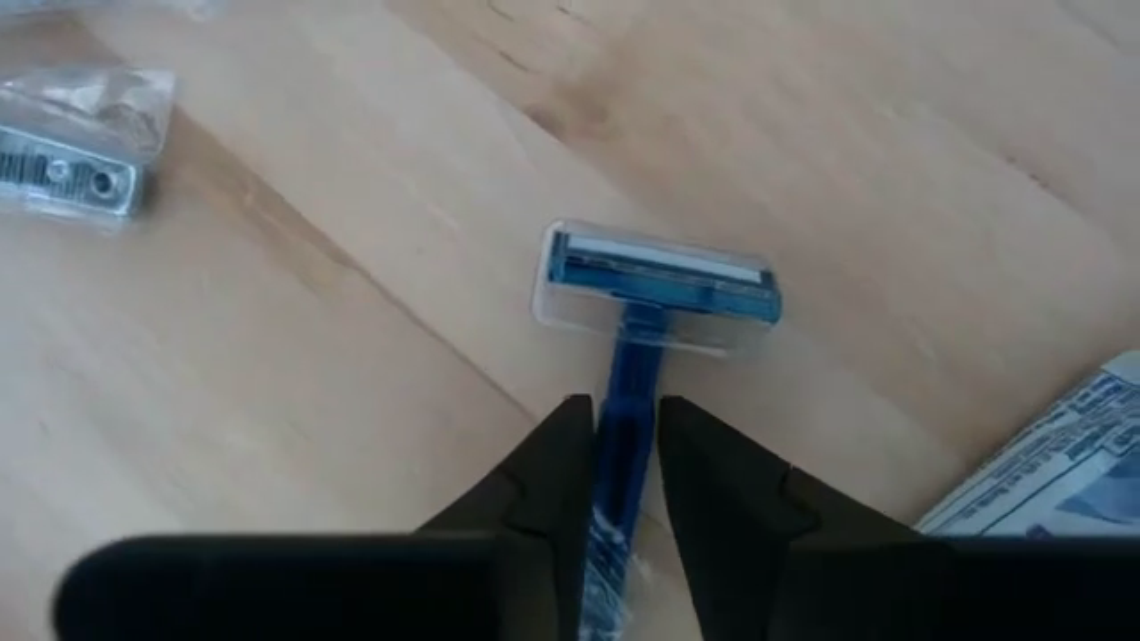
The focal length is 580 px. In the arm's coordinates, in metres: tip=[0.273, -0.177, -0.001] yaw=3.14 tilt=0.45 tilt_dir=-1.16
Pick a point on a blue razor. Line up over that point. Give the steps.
Blue razor: pixel (695, 294)
Going straight down, the gripper lands at: (627, 426)
Offset right in the image ≈ 0.013 m
Offset up in the image ≈ 0.024 m
Image right, in the arm's axes = (cos(yaw), sin(yaw)) = (cos(3.14), sin(3.14)) = (-1.000, 0.002)
Image up, in the arm's axes = (-sin(yaw), cos(yaw)) = (-0.002, -1.000)
Move = offset right × image right + offset up × image up = 0.013 × (-1.000, 0.002) + 0.024 × (-0.002, -1.000) = (-0.013, -0.024) m
Goal = tip + move = (0.273, -0.177) + (-0.013, -0.024) = (0.260, -0.201) m
Length of the move = √((-0.013)² + (-0.024)²) = 0.027 m
Lined up to begin with (within 0.02 m)? 0.027 ≥ 0.02, so no
